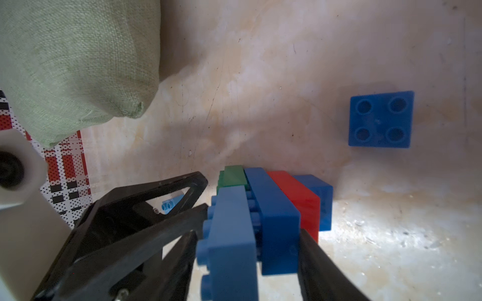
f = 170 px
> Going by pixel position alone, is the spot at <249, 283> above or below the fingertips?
The spot at <249, 283> appears below the fingertips in the photo.
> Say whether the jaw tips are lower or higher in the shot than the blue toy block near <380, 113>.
In the shot, the jaw tips appear lower than the blue toy block near <380, 113>.
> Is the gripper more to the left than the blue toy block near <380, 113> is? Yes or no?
yes
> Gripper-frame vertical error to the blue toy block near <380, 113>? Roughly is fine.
Move 2 inches up.
